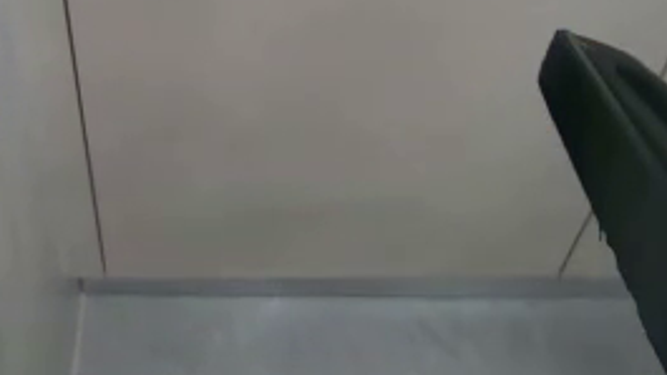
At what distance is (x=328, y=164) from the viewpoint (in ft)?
2.056

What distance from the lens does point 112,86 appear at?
530 millimetres

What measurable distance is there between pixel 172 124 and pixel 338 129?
0.118 metres

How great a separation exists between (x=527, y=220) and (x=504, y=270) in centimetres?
7.6

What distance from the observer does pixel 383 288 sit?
2.826ft

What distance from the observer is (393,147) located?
0.621m

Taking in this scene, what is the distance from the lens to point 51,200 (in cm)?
60.7

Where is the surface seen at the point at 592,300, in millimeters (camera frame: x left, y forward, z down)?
(-254, 904, 111)

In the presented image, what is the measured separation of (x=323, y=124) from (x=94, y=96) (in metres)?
0.162

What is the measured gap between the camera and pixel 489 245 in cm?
74.4

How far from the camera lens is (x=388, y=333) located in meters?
0.848

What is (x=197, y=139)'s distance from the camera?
585mm

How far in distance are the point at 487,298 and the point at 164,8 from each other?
0.512m

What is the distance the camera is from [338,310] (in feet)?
2.798

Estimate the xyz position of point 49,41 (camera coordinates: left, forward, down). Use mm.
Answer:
(178, 491, -91)

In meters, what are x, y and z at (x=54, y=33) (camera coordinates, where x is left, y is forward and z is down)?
(0.173, 0.487, -0.095)

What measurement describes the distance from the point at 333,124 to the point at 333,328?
12.14 inches

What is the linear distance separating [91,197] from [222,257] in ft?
0.445
